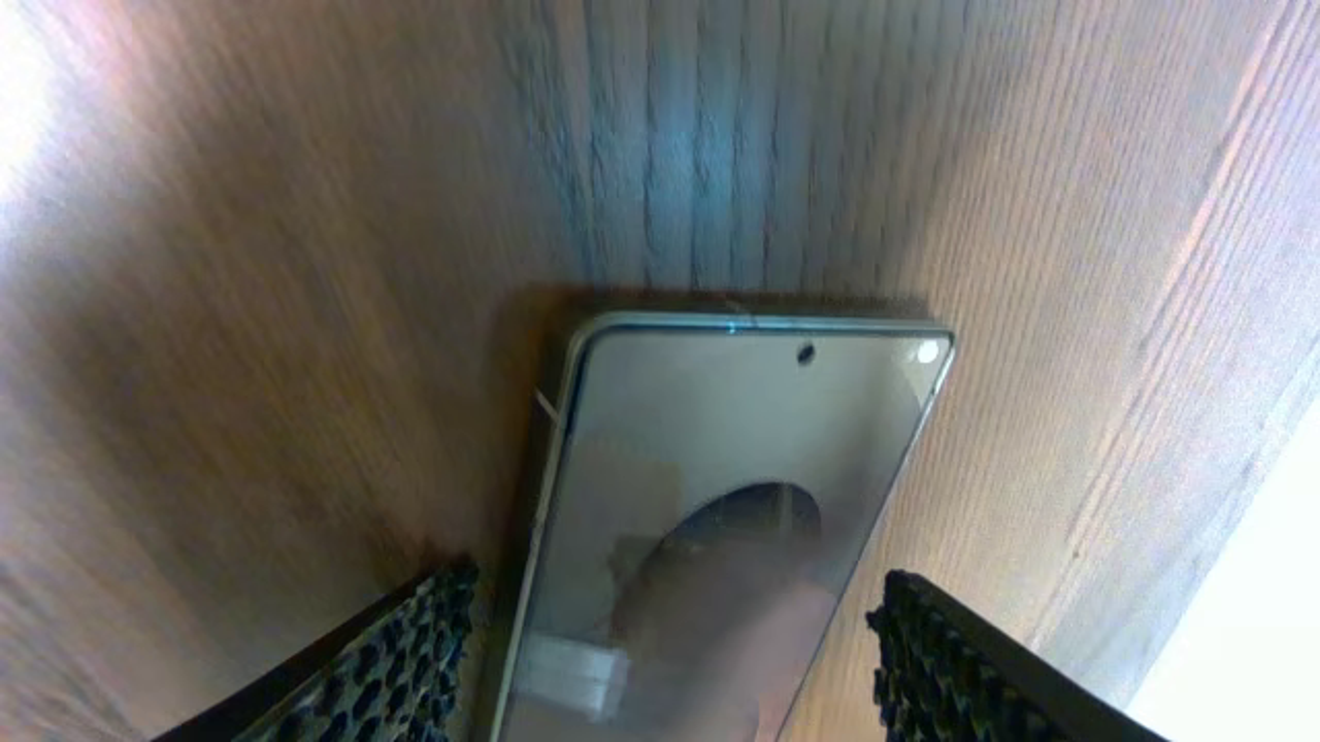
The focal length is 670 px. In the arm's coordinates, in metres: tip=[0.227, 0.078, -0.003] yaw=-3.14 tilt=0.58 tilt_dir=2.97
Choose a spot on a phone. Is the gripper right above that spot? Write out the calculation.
Phone: pixel (731, 419)
Spot straight below the gripper: (613, 550)
Error right in the picture ≈ 0.021 m
Error up in the picture ≈ 0.018 m
Picture right, in the arm's axes = (cos(yaw), sin(yaw)) = (cos(-3.14), sin(-3.14)) = (-1.000, -0.002)
Picture up, in the arm's axes = (-sin(yaw), cos(yaw)) = (0.002, -1.000)
Move = error right * picture right + error up * picture up = 0.021 * (-1.000, -0.002) + 0.018 * (0.002, -1.000) = (-0.021, -0.018) m
Target = tip + move = (0.227, 0.078) + (-0.021, -0.018) = (0.206, 0.060) m
Length of the move = sqrt((-0.021)^2 + (-0.018)^2) = 0.028 m
Lined up (within 0.02 m)? 0.028 >= 0.02, so no
